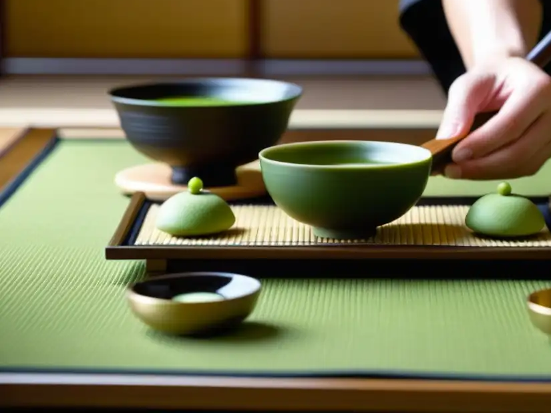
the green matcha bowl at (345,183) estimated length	5 inches
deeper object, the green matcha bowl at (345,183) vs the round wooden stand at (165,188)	the round wooden stand
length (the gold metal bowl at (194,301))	3 inches
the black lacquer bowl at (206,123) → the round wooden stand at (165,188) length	3 inches
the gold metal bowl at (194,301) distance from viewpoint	38 inches
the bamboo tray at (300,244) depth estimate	43 inches
